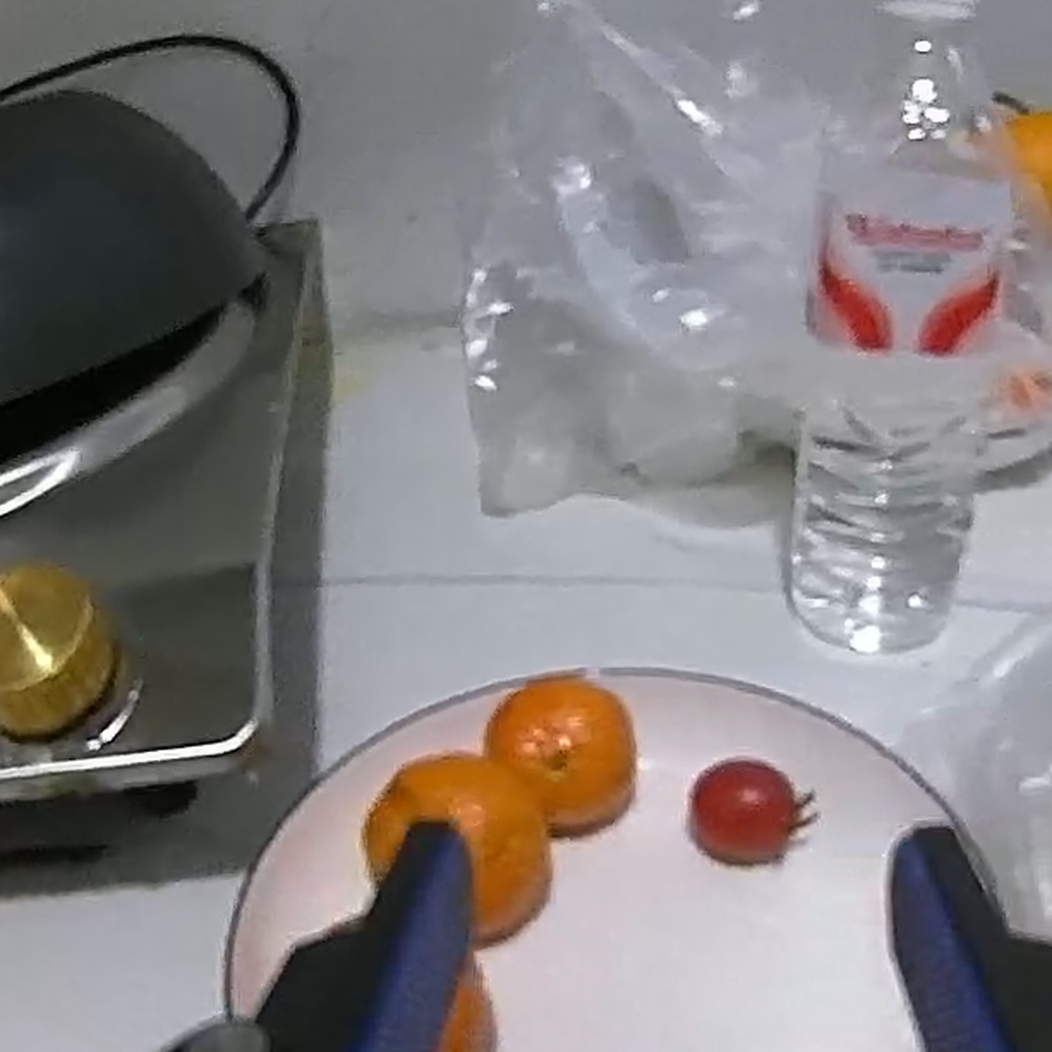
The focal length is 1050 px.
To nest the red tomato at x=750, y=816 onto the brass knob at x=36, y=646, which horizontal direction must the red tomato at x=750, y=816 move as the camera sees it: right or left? Left
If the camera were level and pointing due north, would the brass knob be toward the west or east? West
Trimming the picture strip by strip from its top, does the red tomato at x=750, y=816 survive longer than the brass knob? Yes
